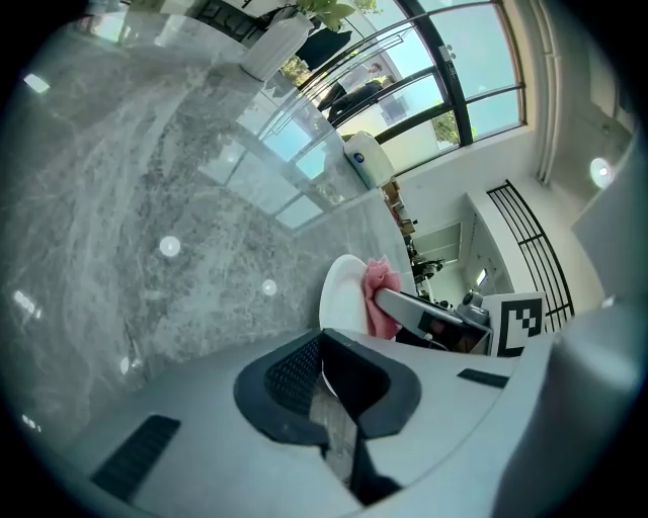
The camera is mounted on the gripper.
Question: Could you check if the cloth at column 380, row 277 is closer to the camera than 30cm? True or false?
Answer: True

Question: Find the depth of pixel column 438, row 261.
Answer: 498.6cm

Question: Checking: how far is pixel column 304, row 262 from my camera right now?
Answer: 12.6cm

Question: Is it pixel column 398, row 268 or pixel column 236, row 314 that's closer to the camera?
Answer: Pixel column 236, row 314

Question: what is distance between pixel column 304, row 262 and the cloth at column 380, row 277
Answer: 10.6cm

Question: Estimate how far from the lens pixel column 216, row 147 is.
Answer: 8.5cm

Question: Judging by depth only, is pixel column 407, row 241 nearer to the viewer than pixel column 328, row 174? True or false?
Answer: False

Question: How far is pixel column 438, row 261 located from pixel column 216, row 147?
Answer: 668.1cm

